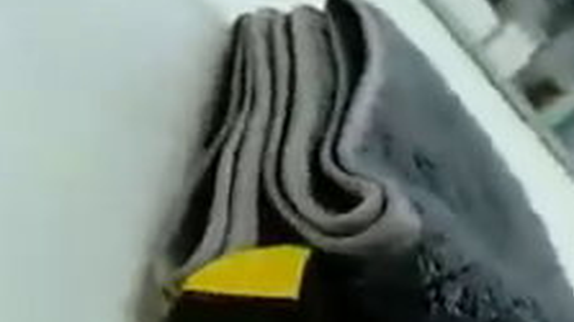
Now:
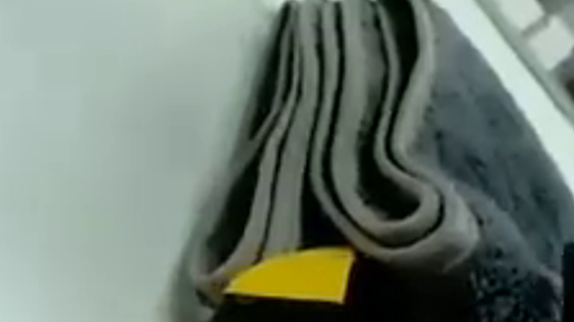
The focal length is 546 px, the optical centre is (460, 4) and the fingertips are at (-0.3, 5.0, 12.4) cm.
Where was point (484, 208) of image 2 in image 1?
[430, 204]
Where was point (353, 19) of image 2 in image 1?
[303, 30]
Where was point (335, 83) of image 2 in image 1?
[287, 92]
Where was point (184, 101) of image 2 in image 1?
[140, 113]
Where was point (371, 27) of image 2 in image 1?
[321, 37]
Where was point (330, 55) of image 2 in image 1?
[282, 65]
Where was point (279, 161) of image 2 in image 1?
[235, 165]
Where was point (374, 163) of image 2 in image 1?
[321, 164]
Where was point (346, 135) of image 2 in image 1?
[297, 139]
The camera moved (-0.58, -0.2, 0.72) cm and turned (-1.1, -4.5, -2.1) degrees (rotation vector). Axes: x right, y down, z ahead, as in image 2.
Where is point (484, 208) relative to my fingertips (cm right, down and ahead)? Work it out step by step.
In image 1: (430, 204)
Lens distortion: too large to triangulate
Depth ≈ 12.4 cm
Right of the camera ≈ 0.6 cm
Down from the camera ≈ 4.9 cm
From the fingertips = (right, down, depth) - fingertips = (0.6, 4.9, 12.4) - (-0.3, 5.0, 12.4) = (0.9, -0.1, 0.0) cm
Between the fingers? yes
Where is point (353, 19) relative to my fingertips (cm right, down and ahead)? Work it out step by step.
In image 1: (303, 30)
Lens distortion: small
Without the rotation = (303, 30) rotated by (1.1, 4.5, 2.1) degrees = (348, 14)
Disparity in x = 348 - 353 = -5 px, too small to triangulate
Depth ≈ 20.3 cm
Right of the camera = (x - centre x) · depth / focal length = (353 - 460) · 20.3 / 546 = -4.0 cm
Down from the camera = (y - centre y) · depth / focal length = (19 - 4) · 20.3 / 546 = 0.6 cm
From the fingertips = (right, down, depth) - fingertips = (-4.0, 0.6, 20.3) - (-0.3, 5.0, 12.4) = (-3.7, -4.4, 7.9) cm
Between the fingers? no
